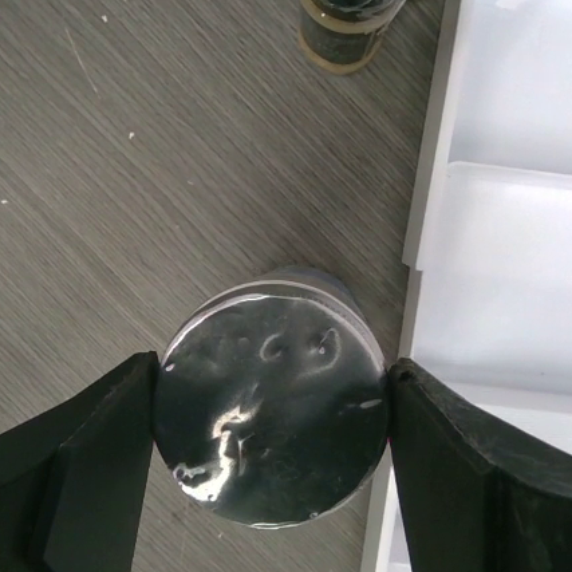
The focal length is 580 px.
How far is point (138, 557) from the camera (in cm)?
30.9
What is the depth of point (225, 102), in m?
0.276
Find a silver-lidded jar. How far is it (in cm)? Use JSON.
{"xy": [269, 394], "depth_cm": 13.2}
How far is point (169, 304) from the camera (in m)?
0.290
